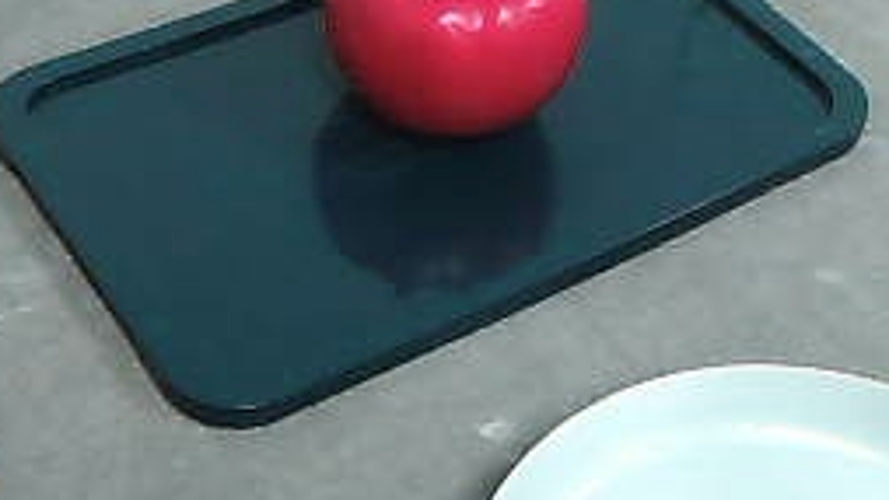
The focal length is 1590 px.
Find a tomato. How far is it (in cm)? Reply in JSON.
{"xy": [456, 8], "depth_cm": 48.0}
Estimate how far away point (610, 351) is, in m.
0.470
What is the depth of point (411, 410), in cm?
45.0
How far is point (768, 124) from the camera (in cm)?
54.0
